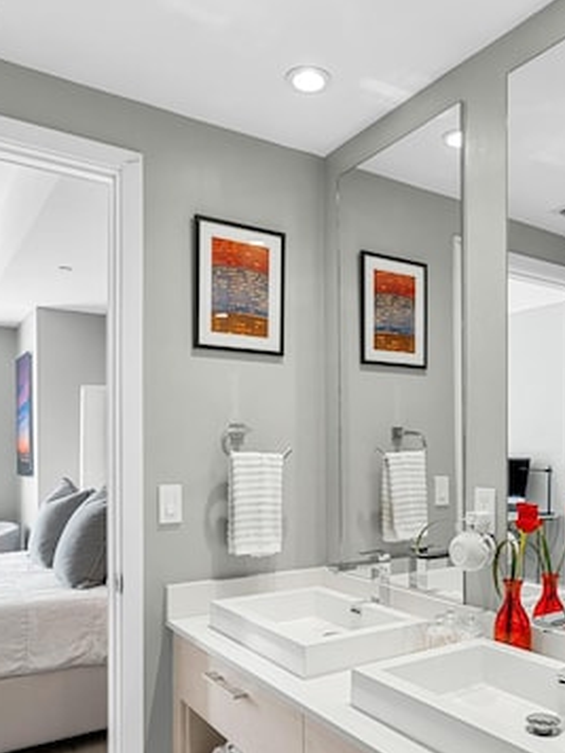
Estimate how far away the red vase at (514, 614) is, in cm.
166.8
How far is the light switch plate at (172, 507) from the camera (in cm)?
217.4
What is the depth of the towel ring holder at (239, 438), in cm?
228.9
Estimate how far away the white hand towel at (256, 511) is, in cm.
224.8
